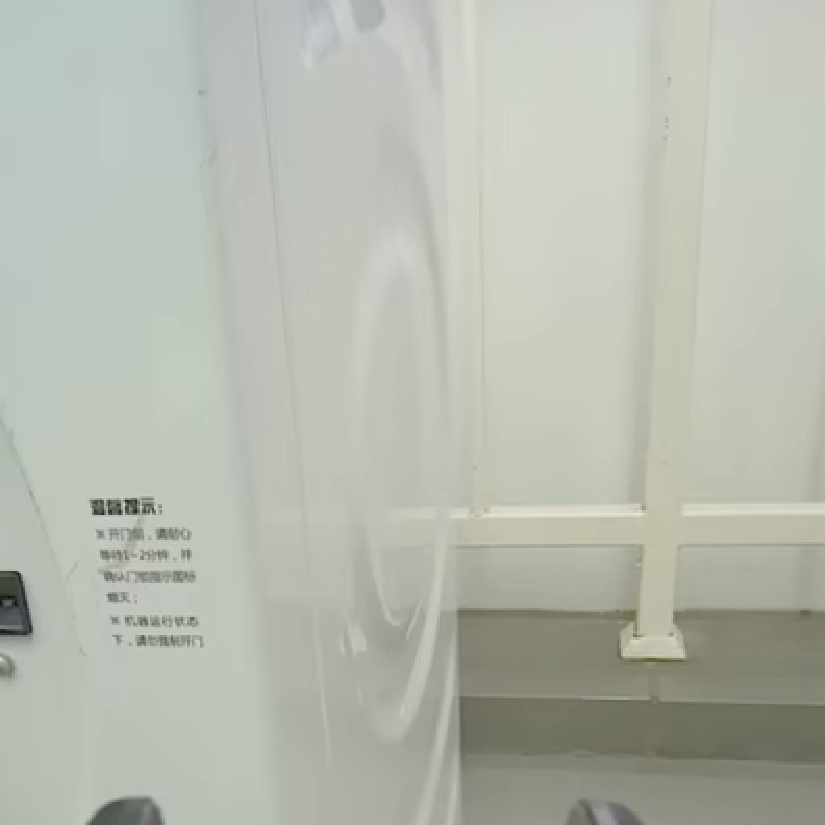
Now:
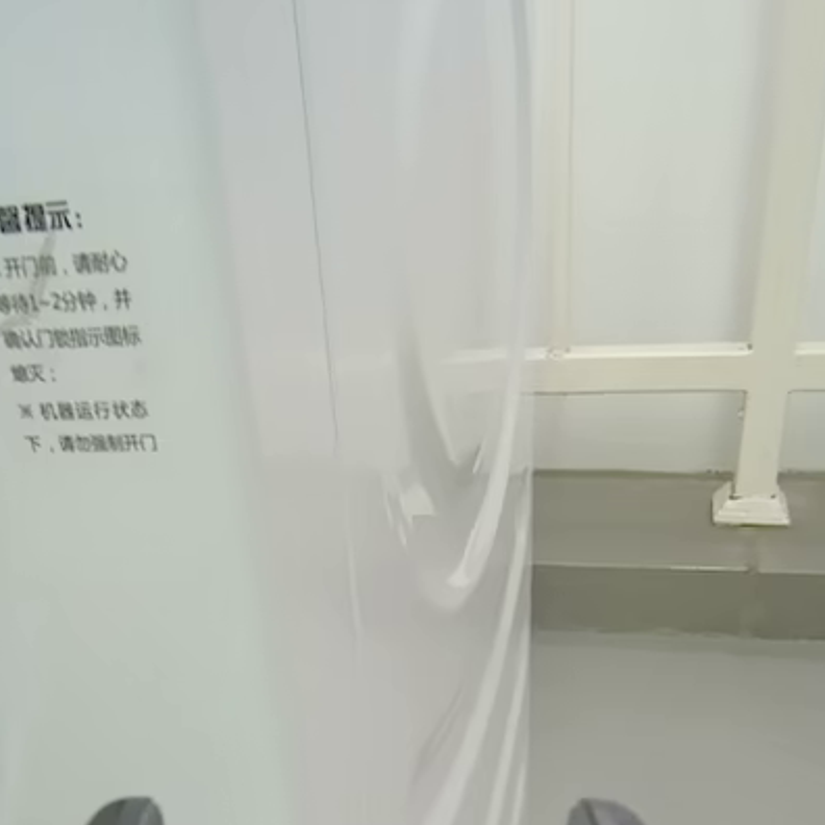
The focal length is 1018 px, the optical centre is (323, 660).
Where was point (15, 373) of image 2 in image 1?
[110, 597]
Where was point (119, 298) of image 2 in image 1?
[184, 554]
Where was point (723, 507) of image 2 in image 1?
[629, 644]
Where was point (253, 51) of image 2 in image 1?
[268, 411]
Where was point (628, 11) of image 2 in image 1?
[533, 233]
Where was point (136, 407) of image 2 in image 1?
[191, 619]
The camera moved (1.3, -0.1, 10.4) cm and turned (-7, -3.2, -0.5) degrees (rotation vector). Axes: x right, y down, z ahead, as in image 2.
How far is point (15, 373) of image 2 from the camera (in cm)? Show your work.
Same point in image 1: (110, 597)
Lens distortion: small
Corrected for the turn = (110, 597) rotated by (7, 3.2, 0.5) degrees = (167, 470)
Shift in x = 167 − 15 = 152 px
Pixels from centre = 167 − 323 = -156 px
Depth = (focal length × move right − pixels from centre × move ahead) / shift = (1018 × 1.3 − (-156) × 10.4) / 152 = (1323.4 − (-1622.4)) / 152 = 2945.8 / 152 = 19.4 cm
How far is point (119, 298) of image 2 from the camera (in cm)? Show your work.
Same point in image 1: (184, 554)
Lens distortion: small
Corrected for the turn = (184, 554) rotated by (7, 3.2, 0.5) degrees = (241, 426)
Shift in y = 426 − 298 = 128 px
Pixels from centre = 426 − 660 = -234 px
Depth = (focal length × move down − pixels from centre × move ahead) / shift = (1018 × (-0.1) − (-234) × 10.4) / 128 = (-101.8 − (-2433.6)) / 128 = 2331.8 / 128 = 18.2 cm
